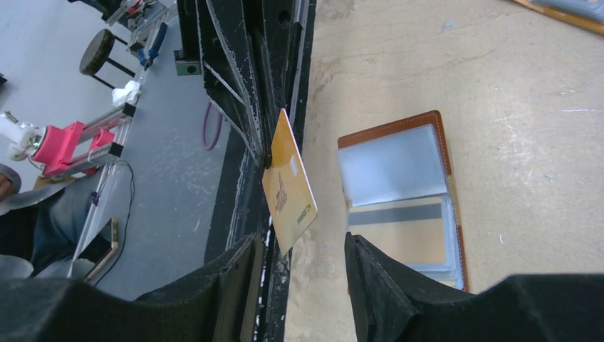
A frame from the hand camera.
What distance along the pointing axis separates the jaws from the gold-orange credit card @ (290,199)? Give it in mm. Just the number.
23
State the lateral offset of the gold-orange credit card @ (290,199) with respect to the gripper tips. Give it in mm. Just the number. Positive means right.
-6
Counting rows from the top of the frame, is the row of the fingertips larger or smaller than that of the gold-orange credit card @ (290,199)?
larger
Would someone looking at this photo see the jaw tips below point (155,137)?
yes
